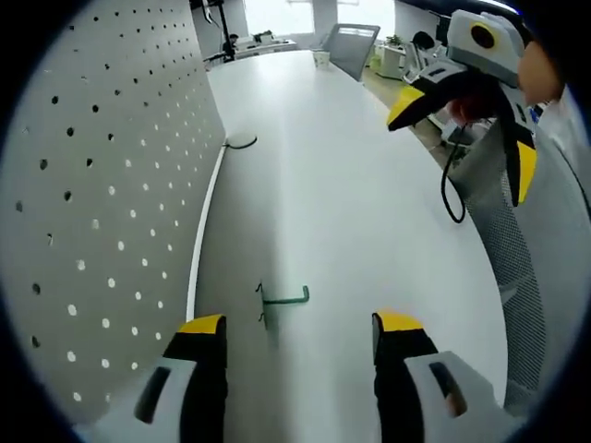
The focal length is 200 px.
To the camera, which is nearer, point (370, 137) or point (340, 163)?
point (340, 163)

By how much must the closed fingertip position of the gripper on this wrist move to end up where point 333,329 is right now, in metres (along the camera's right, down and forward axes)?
(0.034, 0.038, 0.025)

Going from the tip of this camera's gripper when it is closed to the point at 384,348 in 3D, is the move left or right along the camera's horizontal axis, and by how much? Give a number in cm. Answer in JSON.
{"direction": "right", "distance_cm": 4.2}

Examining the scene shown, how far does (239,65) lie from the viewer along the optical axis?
2.827ft

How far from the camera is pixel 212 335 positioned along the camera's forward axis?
8.0cm

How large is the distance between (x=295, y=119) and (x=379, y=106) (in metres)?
0.214

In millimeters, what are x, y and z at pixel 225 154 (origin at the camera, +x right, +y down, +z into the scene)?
(-119, -118, 294)

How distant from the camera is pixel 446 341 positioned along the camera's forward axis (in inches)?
4.87

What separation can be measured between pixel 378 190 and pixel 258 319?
0.199 m

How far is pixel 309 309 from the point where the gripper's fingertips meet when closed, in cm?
4.5

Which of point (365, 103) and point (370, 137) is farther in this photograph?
point (365, 103)

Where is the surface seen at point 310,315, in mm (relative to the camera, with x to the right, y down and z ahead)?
(11, 78, 157)

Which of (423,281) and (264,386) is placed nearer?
(264,386)

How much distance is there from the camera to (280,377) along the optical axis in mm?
128

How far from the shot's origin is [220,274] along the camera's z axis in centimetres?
18.3

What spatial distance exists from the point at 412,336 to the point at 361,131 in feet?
1.075

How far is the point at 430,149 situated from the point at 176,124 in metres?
1.632

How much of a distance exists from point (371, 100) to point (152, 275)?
1.785 feet

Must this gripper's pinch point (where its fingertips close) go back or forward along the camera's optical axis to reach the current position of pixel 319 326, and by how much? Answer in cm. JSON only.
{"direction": "forward", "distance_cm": 2.7}

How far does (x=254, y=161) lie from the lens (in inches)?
10.85

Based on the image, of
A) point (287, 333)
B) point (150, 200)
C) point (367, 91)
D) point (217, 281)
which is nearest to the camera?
point (150, 200)

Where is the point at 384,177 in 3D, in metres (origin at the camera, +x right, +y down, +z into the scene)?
(0.117, -0.065, 0.240)

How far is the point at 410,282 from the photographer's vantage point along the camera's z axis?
0.163 m

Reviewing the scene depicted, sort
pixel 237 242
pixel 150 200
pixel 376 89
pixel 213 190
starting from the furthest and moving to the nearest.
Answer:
pixel 376 89
pixel 213 190
pixel 237 242
pixel 150 200

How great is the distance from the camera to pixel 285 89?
1.494 feet

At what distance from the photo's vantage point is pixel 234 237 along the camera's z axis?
20.6 centimetres

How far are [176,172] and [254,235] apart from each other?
0.106 m
